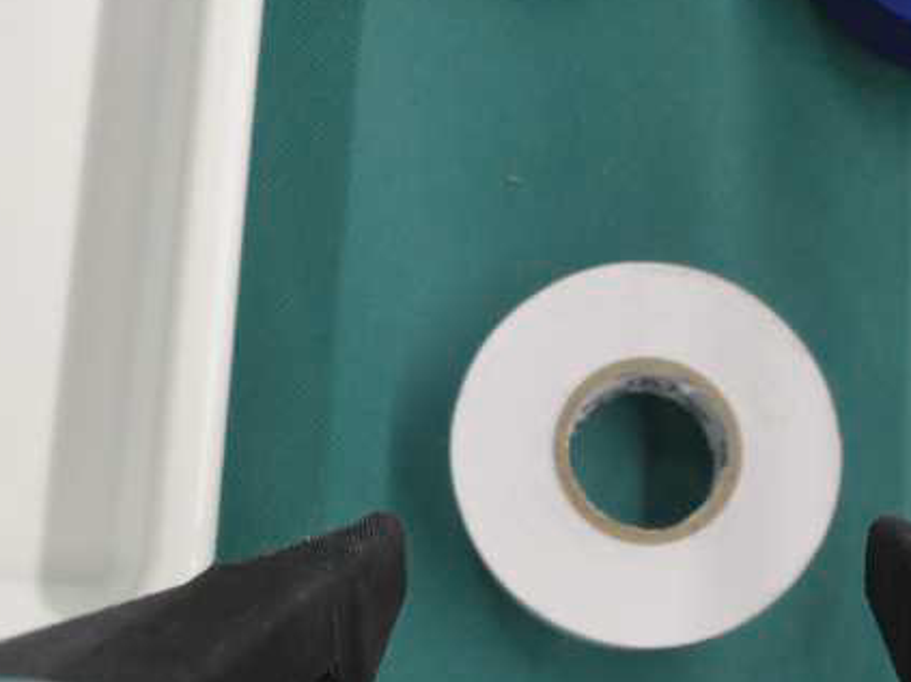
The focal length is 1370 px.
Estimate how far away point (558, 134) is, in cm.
29.3
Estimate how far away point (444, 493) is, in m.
0.279
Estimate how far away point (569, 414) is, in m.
0.267
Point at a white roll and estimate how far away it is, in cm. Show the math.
Position in the image: (670, 330)
Edge pixels: (451, 455), (841, 455)
Size in the image = 841 - 451 = 390 px
True size ≈ 7.6 cm
Depth = focal length · true size / size in the image = 1370 · 7.6 / 390 = 26.7 cm
